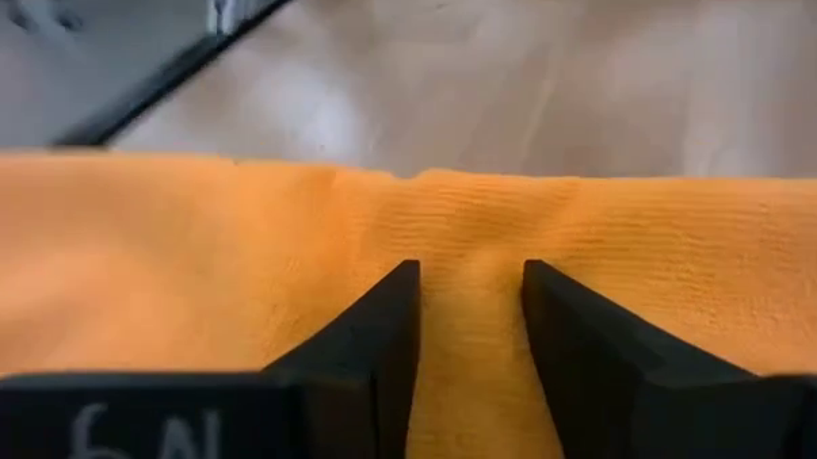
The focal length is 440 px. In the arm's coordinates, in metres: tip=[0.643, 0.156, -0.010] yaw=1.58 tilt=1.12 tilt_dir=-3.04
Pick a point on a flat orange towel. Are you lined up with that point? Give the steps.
Flat orange towel: at (468, 244)
Spot straight below the gripper: (478, 297)
Error right in the image ≈ -0.001 m
Error up in the image ≈ 0.014 m
Image right, in the arm's axes = (cos(yaw), sin(yaw)) = (cos(1.58), sin(1.58)) = (-0.009, 1.000)
Image up, in the arm's axes = (-sin(yaw), cos(yaw)) = (-1.000, -0.009)
Move = error right × image right + error up × image up = -0.001 × (-0.009, 1.000) + 0.014 × (-1.000, -0.009) = (-0.014, -0.001) m
Goal = tip + move = (0.643, 0.156) + (-0.014, -0.001) = (0.629, 0.155) m
Distance to move = √((-0.014)² + (-0.001)²) = 0.014 m
Lined up (within 0.02 m)? 0.014 < 0.02, so yes
